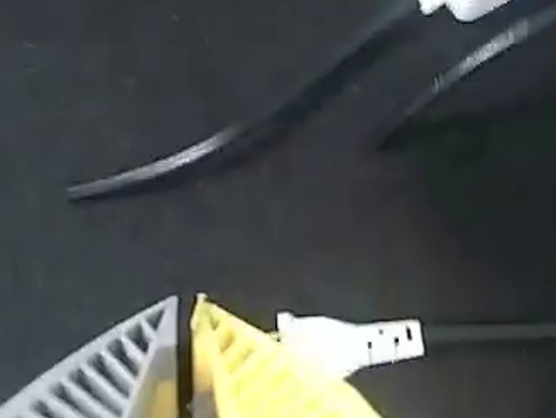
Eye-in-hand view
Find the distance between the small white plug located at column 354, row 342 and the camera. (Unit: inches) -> About 8.3in.
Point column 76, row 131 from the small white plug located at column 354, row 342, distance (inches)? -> About 4.5in.
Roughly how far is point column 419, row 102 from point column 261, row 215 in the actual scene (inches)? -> About 2.3in.
